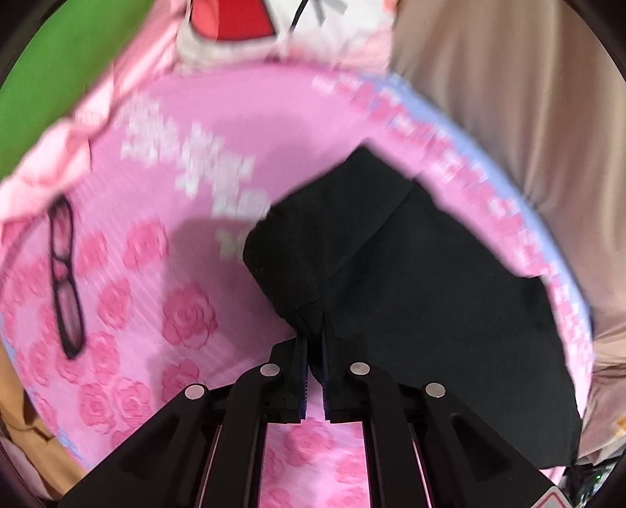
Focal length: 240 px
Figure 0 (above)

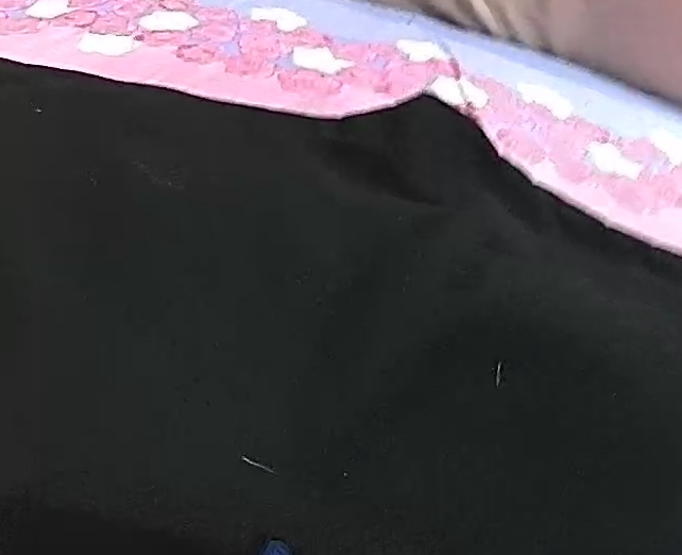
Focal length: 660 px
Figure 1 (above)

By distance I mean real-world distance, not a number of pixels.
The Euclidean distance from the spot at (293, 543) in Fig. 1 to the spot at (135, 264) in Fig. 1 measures ninety-five millimetres.
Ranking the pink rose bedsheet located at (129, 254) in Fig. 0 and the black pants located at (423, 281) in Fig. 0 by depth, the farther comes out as the black pants.
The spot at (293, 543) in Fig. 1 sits one hundred thirty-nine millimetres from the camera.
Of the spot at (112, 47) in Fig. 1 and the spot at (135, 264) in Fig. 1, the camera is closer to the spot at (135, 264) in Fig. 1.
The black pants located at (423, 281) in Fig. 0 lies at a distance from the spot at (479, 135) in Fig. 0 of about four hundred thirteen millimetres.
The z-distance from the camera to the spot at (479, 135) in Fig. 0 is three hundred fifty millimetres.
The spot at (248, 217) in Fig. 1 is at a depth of two hundred twelve millimetres.
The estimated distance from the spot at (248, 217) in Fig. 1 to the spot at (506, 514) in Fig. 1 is one hundred twenty-two millimetres.
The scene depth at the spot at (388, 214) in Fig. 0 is one hundred seventy-three millimetres.
